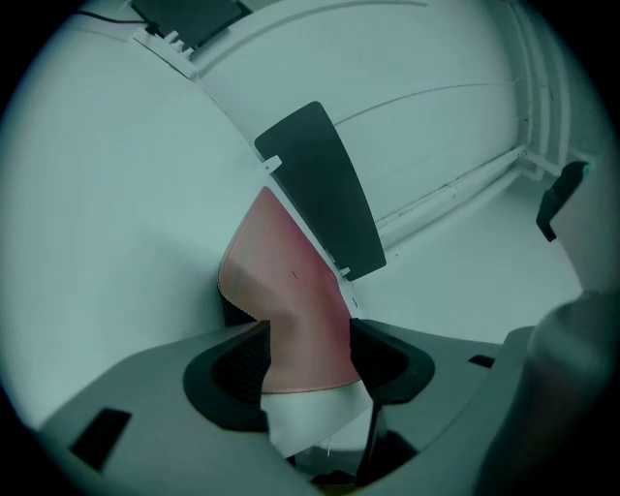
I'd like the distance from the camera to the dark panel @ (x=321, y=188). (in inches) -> 19.2
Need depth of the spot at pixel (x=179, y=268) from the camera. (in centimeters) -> 9.1
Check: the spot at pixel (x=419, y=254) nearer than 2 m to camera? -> Yes
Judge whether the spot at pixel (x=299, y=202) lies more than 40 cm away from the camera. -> Yes
